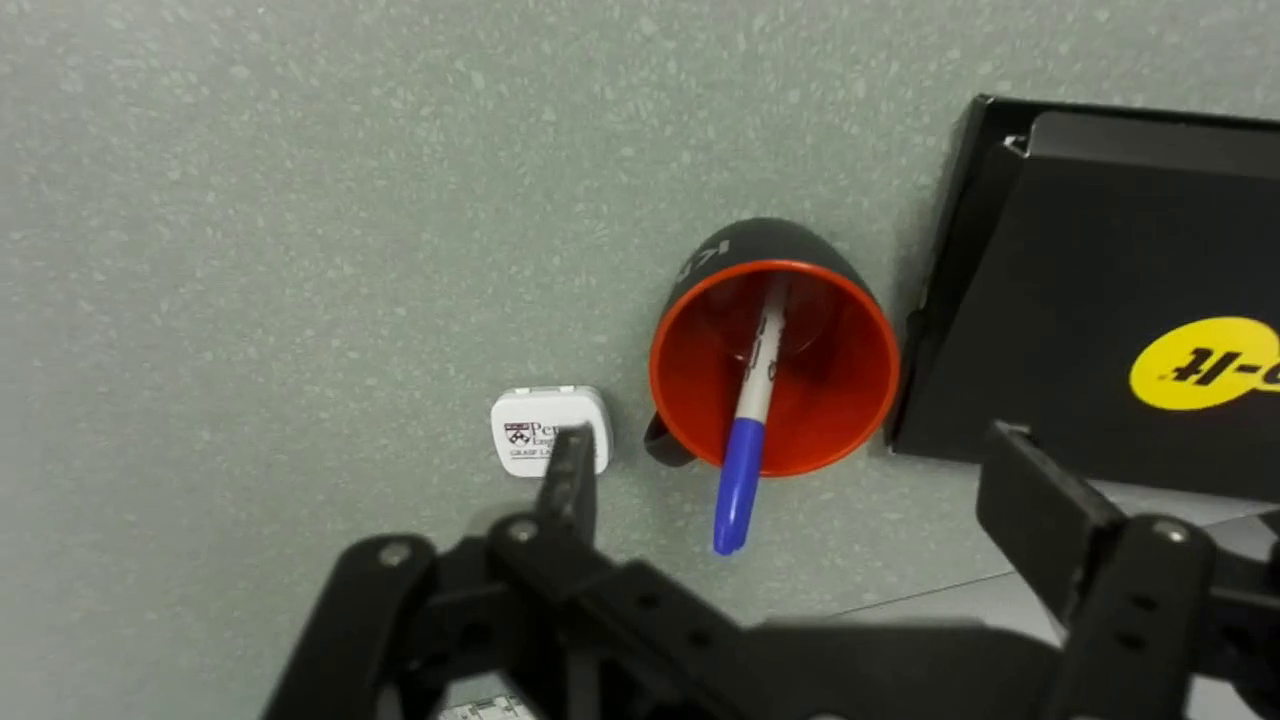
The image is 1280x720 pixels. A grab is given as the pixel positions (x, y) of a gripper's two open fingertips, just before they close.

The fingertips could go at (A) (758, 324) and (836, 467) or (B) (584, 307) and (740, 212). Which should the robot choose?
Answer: A

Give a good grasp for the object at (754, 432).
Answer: [[613, 366], [760, 512]]

